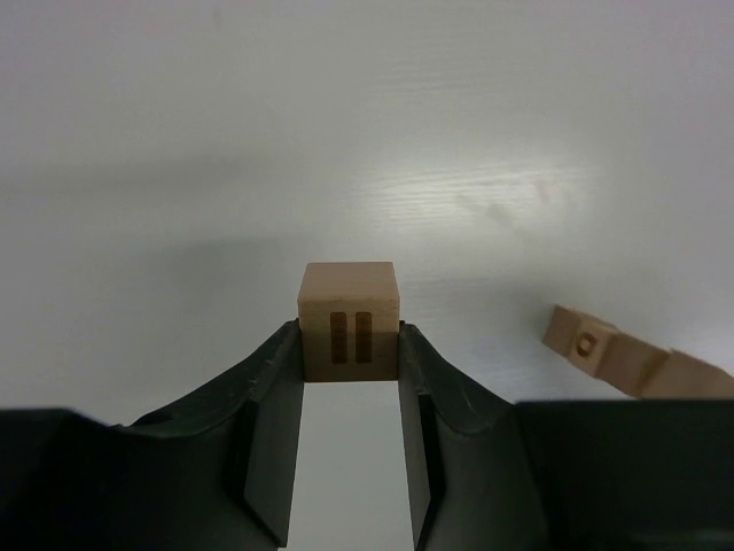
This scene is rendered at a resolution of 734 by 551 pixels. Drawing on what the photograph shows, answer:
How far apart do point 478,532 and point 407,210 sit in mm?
254

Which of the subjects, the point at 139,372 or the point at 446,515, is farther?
the point at 139,372

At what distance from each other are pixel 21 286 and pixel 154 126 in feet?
0.430

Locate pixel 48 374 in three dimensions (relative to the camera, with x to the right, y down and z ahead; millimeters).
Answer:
(-210, 64, 290)

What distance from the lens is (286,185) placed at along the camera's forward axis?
0.285m

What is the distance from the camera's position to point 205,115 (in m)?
0.274

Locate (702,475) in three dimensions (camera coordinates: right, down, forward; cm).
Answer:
(2.3, 1.4, 3.1)

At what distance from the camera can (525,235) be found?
306mm

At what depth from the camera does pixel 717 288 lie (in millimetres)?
328

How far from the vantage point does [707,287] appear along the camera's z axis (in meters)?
0.327

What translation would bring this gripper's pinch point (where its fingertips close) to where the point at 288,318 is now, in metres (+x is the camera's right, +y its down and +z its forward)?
(-0.048, 0.010, 0.150)

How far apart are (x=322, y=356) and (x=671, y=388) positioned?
0.188 meters

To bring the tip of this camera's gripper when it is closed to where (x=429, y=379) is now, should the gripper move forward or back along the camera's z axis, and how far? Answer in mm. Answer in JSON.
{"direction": "back", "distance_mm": 57}

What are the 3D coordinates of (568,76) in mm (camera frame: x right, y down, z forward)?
(129, -131, 291)

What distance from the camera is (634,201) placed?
31.0cm

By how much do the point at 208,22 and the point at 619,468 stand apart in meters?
0.309

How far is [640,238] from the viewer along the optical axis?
0.315 metres

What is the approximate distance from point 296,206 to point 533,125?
0.164 metres

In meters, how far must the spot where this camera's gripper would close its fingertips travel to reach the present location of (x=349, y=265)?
0.025

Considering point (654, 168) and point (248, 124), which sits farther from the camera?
point (654, 168)

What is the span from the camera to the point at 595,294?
0.319 metres

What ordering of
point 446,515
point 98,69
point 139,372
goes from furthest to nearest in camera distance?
point 139,372, point 98,69, point 446,515

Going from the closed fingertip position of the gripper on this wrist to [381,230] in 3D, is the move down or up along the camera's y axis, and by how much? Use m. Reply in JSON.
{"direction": "up", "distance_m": 0.049}

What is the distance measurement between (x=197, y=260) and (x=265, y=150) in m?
0.082

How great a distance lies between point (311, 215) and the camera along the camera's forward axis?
290 mm

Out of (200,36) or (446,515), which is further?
(200,36)

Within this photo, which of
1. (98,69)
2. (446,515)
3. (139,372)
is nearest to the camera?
(446,515)
